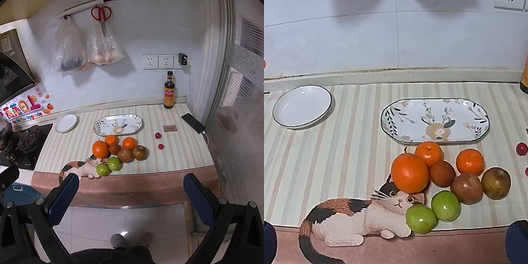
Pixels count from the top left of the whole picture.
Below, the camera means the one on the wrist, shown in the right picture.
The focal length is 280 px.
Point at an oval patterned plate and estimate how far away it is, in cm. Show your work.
Location: (435, 120)
Edge pixels: (380, 123), (489, 120)
Size in the image = sqrt((489 - 380)^2 + (123 - 120)^2) = 109 px
True size ≈ 28.4 cm
Depth = focal length * true size / size in the image = 280 * 28.4 / 109 = 73.0 cm
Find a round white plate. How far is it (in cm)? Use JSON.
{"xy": [302, 106], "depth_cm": 79.4}
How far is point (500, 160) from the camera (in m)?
0.64
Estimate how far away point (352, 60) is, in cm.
80.5
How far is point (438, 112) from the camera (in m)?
0.74
